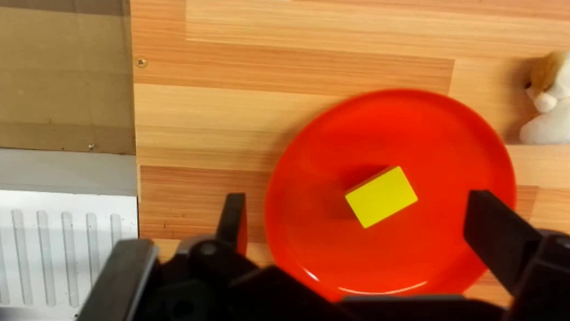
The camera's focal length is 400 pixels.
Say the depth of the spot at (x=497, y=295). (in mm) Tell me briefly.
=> The camera sees the spot at (x=497, y=295) at a depth of 350 millimeters.
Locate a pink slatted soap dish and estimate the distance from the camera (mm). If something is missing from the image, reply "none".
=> none
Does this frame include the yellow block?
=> Yes.
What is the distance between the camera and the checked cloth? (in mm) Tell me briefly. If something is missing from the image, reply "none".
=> none
